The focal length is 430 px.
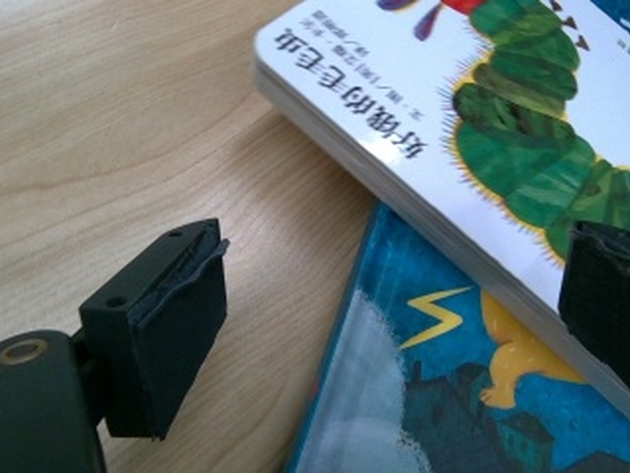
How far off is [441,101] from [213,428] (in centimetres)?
10.9

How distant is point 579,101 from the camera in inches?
5.47

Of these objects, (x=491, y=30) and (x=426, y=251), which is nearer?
(x=426, y=251)

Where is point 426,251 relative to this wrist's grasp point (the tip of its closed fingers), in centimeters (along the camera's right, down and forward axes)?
(1.3, 0.2, 1.1)

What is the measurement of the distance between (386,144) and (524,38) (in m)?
0.084

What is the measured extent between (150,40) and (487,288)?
142mm

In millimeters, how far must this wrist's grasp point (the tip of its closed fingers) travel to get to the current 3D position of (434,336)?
28

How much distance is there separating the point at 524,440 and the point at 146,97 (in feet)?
0.514

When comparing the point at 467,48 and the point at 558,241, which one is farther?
the point at 467,48

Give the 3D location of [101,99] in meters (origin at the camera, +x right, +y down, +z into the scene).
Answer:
(-0.069, -0.045, 0.144)

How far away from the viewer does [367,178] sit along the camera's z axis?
0.398 ft

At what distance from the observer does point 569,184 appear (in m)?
0.118

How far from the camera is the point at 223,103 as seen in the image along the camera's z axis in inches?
6.09

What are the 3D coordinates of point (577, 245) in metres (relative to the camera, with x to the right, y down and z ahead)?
(0.053, 0.002, 0.081)

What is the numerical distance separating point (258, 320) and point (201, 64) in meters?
0.095

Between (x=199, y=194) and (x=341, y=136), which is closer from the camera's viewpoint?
(x=341, y=136)

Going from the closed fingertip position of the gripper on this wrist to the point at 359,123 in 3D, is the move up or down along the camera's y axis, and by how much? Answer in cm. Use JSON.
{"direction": "up", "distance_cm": 3.2}

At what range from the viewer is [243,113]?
0.155 meters

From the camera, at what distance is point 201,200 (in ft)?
0.463

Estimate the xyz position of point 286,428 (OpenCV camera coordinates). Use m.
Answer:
(-0.008, 0.056, 0.124)

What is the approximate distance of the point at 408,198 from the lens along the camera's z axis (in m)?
0.109

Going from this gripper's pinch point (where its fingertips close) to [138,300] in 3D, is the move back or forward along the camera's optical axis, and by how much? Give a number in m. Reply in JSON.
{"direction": "back", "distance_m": 0.042}

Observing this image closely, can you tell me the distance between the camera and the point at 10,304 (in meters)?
0.120

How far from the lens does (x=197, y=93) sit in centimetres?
15.4
